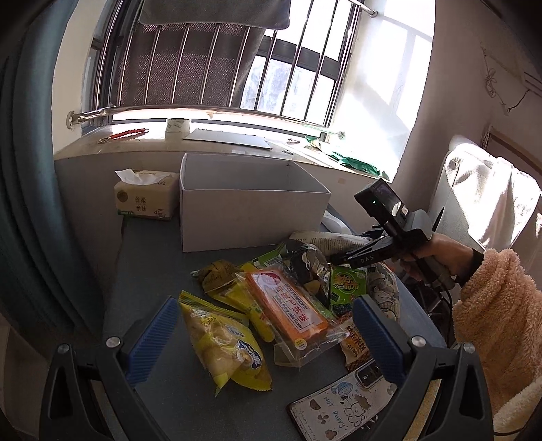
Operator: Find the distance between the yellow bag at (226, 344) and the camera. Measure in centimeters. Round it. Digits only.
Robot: 17
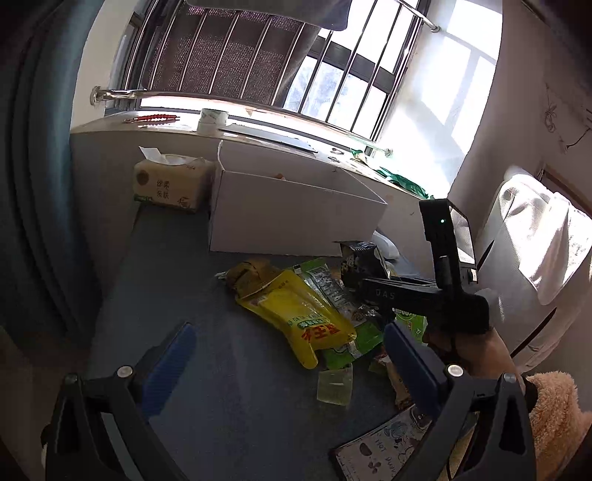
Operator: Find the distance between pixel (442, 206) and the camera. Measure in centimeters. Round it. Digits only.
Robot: 16
